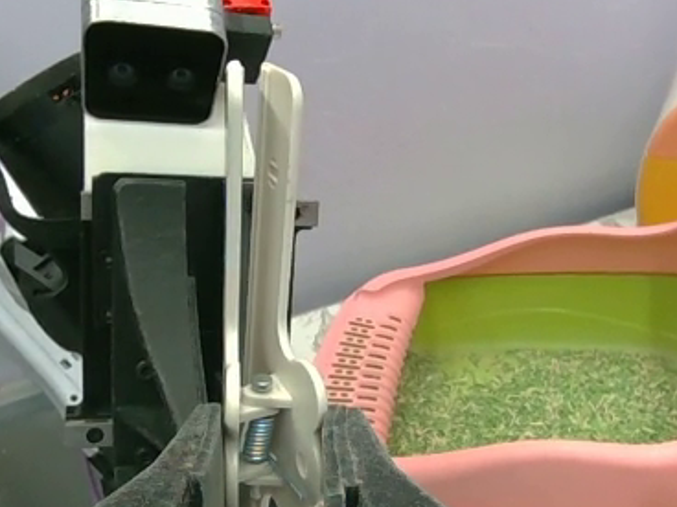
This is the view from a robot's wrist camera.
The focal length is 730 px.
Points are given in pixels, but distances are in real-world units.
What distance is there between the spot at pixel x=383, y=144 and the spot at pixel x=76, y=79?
Around 536 mm.
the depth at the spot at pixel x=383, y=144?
Around 801 mm.
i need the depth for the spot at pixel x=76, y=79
Around 289 mm.
